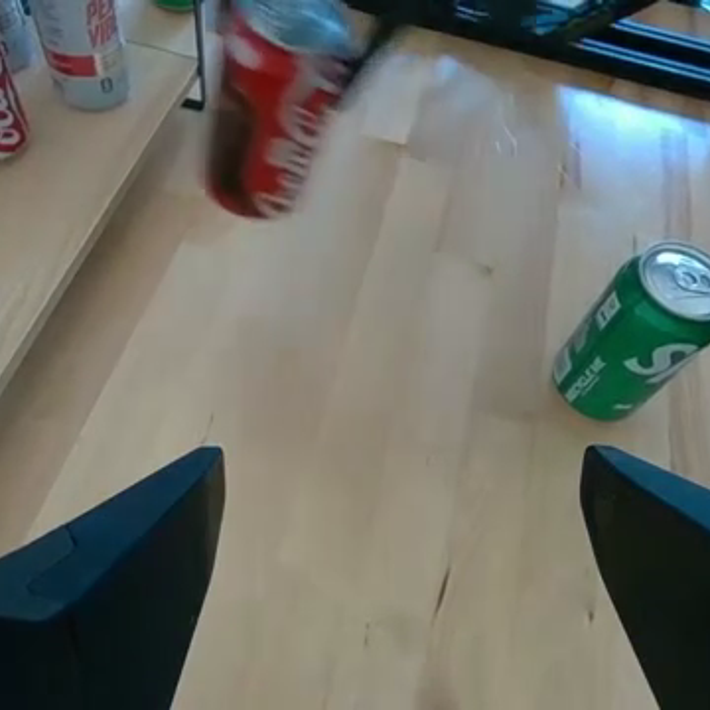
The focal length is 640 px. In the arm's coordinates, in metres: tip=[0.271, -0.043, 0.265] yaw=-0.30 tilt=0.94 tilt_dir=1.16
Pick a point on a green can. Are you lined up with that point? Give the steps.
Green can: pixel (657, 316)
Where the gripper would land if lowered straight down: (288, 680)
Gap right in the image ≈ 0.186 m
Gap up in the image ≈ 0.165 m
Image right, in the arm's axes = (cos(yaw), sin(yaw)) = (cos(-0.30), sin(-0.30)) = (0.955, -0.296)
Image up, in the arm's axes = (-sin(yaw), cos(yaw)) = (0.296, 0.955)
Move = gap right × image right + gap up × image up = 0.186 × (0.955, -0.296) + 0.165 × (0.296, 0.955) = (0.226, 0.103) m
Target = tip + move = (0.271, -0.043) + (0.226, 0.103) = (0.497, 0.060) m
Length of the move = √(0.226² + 0.103²) = 0.248 m
Lined up (within 0.02 m)? 0.248 ≥ 0.02, so no
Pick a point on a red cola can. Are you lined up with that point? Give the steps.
Red cola can: pixel (294, 66)
Where the gripper would land if lowered straight down: (288, 680)
Gap right in the image ≈ -0.020 m
Gap up in the image ≈ 0.233 m
Image right, in the arm's axes = (cos(yaw), sin(yaw)) = (cos(-0.30), sin(-0.30)) = (0.955, -0.296)
Image up, in the arm's axes = (-sin(yaw), cos(yaw)) = (0.296, 0.955)
Move = gap right × image right + gap up × image up = -0.020 × (0.955, -0.296) + 0.233 × (0.296, 0.955) = (0.050, 0.228) m
Target = tip + move = (0.271, -0.043) + (0.050, 0.228) = (0.321, 0.185) m
Length of the move = √(0.050² + 0.228²) = 0.233 m
Lined up (within 0.02 m)? 0.233 ≥ 0.02, so no
